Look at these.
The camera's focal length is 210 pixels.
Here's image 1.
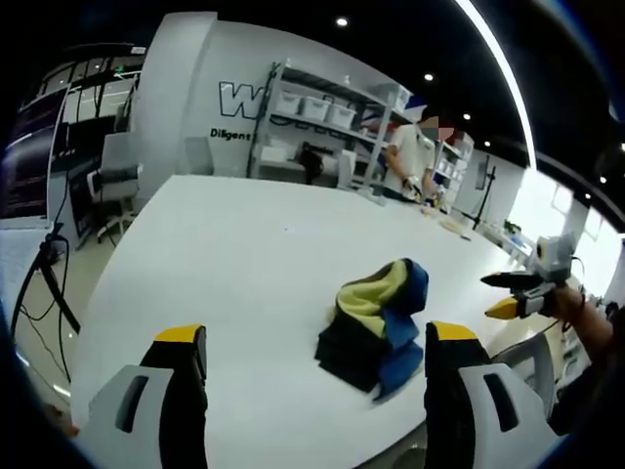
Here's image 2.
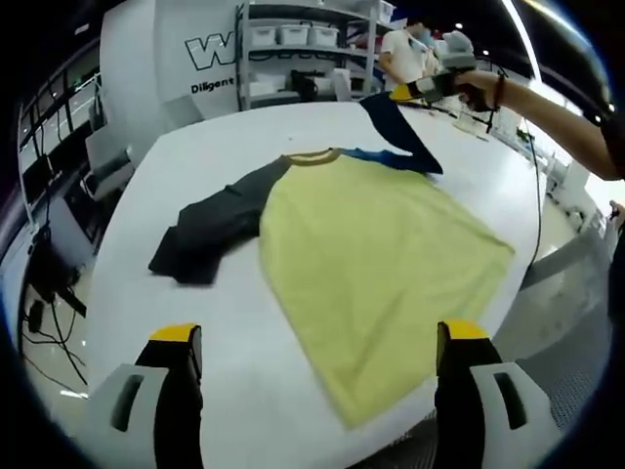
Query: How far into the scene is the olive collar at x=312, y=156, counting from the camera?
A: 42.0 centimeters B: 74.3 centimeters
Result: A
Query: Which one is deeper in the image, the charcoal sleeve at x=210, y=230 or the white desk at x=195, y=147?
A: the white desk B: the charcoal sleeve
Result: A
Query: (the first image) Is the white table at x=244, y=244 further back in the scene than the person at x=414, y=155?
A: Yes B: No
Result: B
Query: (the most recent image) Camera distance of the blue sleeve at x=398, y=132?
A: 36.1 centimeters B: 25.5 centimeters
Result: A
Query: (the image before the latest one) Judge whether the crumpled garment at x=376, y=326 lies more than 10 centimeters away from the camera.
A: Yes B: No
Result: A
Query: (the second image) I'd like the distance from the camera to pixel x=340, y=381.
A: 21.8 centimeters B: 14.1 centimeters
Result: B
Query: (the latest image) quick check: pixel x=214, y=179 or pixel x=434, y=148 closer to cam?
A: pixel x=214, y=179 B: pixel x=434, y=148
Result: A
